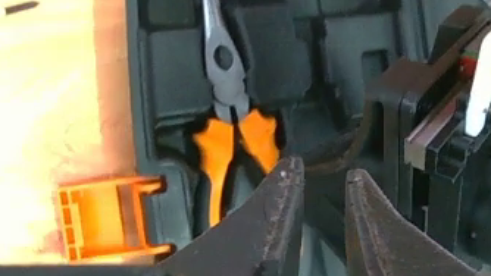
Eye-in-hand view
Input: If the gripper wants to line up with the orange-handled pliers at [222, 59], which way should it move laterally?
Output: left
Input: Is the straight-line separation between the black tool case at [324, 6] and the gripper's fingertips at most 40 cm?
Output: yep
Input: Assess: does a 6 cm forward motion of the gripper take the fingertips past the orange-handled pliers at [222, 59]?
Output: nope
